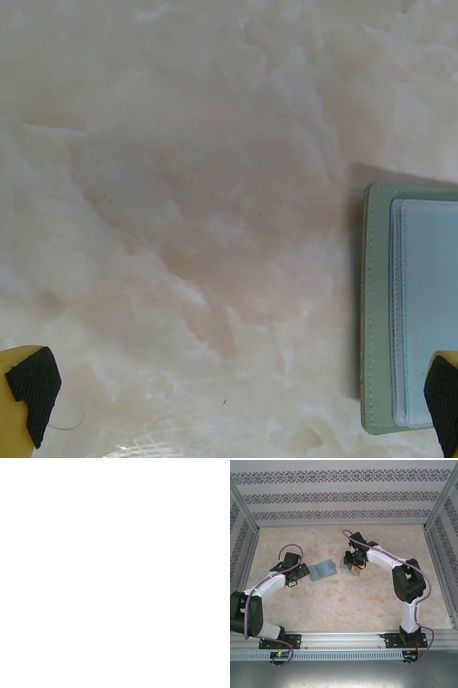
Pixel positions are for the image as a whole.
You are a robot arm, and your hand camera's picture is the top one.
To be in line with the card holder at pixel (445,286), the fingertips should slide 3.5 in right.
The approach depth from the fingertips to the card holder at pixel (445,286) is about 2.6 in.
